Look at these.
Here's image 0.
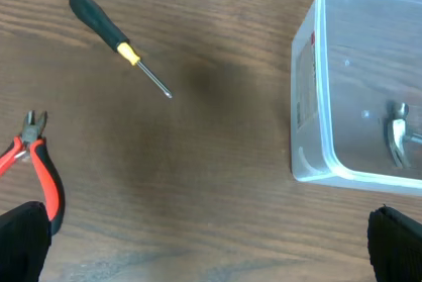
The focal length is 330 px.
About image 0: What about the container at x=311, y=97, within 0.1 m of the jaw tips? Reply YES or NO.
NO.
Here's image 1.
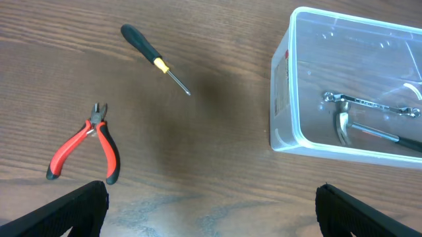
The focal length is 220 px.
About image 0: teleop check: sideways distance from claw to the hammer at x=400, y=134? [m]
0.201 right
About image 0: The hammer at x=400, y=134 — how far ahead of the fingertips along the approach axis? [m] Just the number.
0.227
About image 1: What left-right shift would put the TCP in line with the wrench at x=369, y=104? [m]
0.265 right
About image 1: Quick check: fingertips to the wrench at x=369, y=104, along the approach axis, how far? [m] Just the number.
0.263
